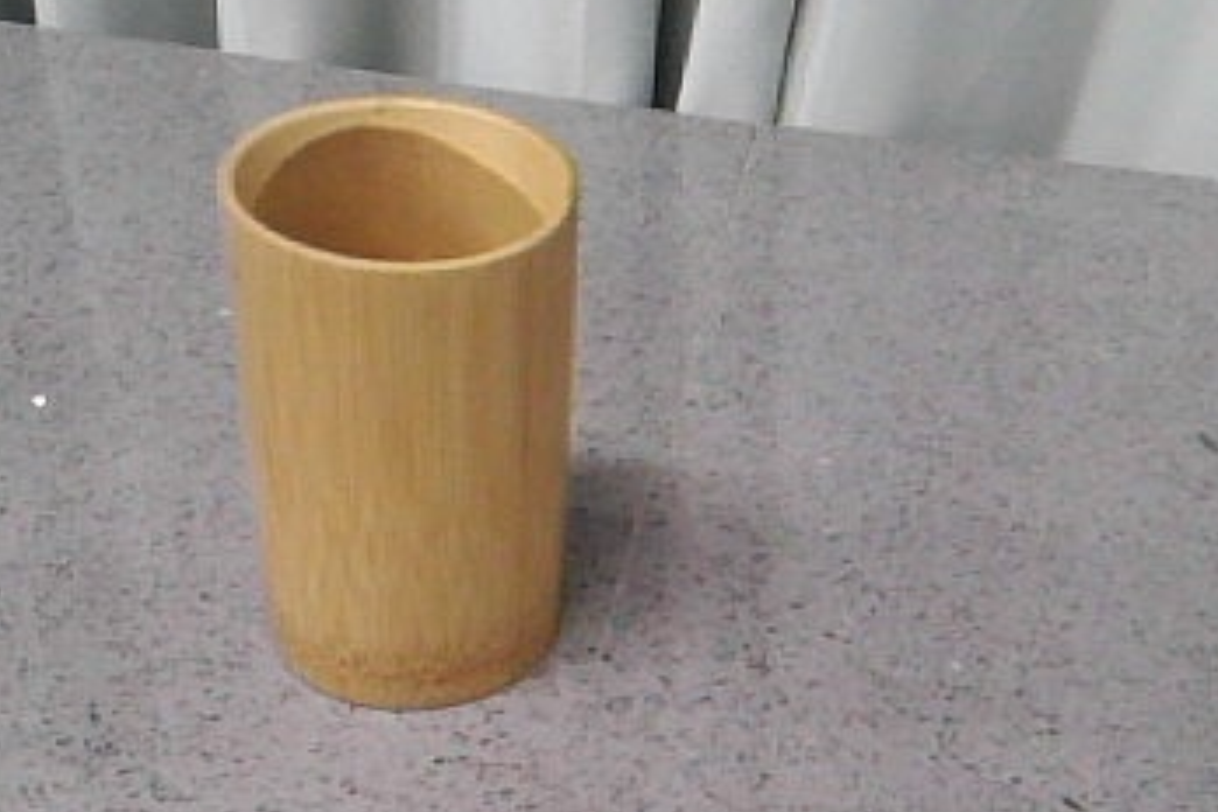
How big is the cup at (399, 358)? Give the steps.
Physical span ≈ 14.8 cm
Edge pixels: (399, 96), (399, 705)
Span in the image = 705 - 96 = 609 px
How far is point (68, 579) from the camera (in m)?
0.467
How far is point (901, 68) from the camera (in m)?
0.689
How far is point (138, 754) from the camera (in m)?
0.418
